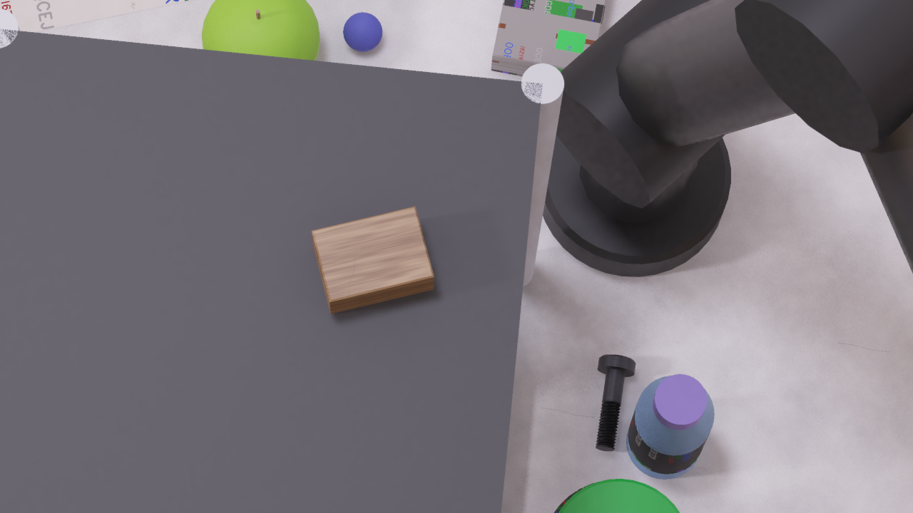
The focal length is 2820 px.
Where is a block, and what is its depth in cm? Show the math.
Position in the image: (373, 260)
Edges: (320, 272), (425, 247)
Apparent span = √((425 - 320)² + (272 - 247)²) = 108 px
Real span ≈ 5.3 cm
Distance from the camera = focal length × real span / apparent span = 2820 × 5.3 / 108 = 138.4 cm
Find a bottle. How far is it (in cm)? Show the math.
Position in the image: (670, 426)
Edges: (635, 411), (705, 441)
Apparent span = √((705 - 635)² + (441 - 411)²) = 76 px
Real span ≈ 4.5 cm
Distance from the camera = focal length × real span / apparent span = 2820 × 4.5 / 76 = 167.0 cm
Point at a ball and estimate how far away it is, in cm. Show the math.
Position in the image: (362, 31)
Edges: (348, 18), (376, 45)
Apparent span = √((376 - 348)² + (45 - 18)²) = 39 px
Real span ≈ 2.4 cm
Distance from the camera = focal length × real span / apparent span = 2820 × 2.4 / 39 = 173.5 cm
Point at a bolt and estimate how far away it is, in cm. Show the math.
Position in the image: (612, 397)
Edges: (614, 449), (616, 355)
Apparent span = √((616 - 614)² + (449 - 355)²) = 94 px
Real span ≈ 5.7 cm
Distance from the camera = focal length × real span / apparent span = 2820 × 5.7 / 94 = 171.0 cm
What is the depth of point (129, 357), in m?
1.388
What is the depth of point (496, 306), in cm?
140.0
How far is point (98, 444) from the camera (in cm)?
137.5
